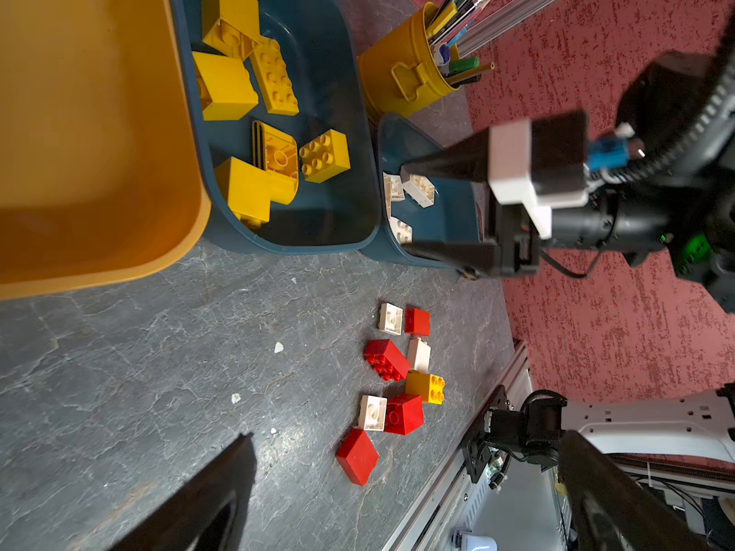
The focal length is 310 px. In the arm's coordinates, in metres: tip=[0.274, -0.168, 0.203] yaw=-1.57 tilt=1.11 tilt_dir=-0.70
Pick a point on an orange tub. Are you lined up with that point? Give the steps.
Orange tub: at (91, 201)
Where the gripper would land, going straight down: (171, 409)
Offset right in the picture ≈ -0.064 m
Offset up in the picture ≈ 0.115 m
Picture right, in the arm's axes = (cos(yaw), sin(yaw)) = (cos(-1.57), sin(-1.57)) = (0.001, -1.000)
Picture up, in the arm's axes = (-sin(yaw), cos(yaw)) = (1.000, 0.001)
Move = offset right · picture right + offset up · picture up = -0.064 · (0.001, -1.000) + 0.115 · (1.000, 0.001) = (0.115, 0.064) m
New position = tip + move = (0.274, -0.168) + (0.115, 0.064) = (0.389, -0.104) m
Length of the move = √(0.115² + 0.064²) = 0.132 m
Lined up (within 0.02 m)? 0.132 ≥ 0.02, so no
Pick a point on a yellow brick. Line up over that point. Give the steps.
Yellow brick: at (324, 154)
Where the gripper would land, going straight down: (171, 409)
Offset right in the picture ≈ 0.070 m
Offset up in the picture ≈ 0.208 m
Picture right, in the arm's axes = (cos(yaw), sin(yaw)) = (cos(-1.57), sin(-1.57)) = (0.001, -1.000)
Picture up, in the arm's axes = (-sin(yaw), cos(yaw)) = (1.000, 0.001)
Move = offset right · picture right + offset up · picture up = 0.070 · (0.001, -1.000) + 0.208 · (1.000, 0.001) = (0.208, -0.070) m
New position = tip + move = (0.274, -0.168) + (0.208, -0.070) = (0.482, -0.238) m
Length of the move = √(0.208² + (-0.070)²) = 0.219 m
Lined up before the move (within 0.02 m)? 0.219 ≥ 0.02, so no
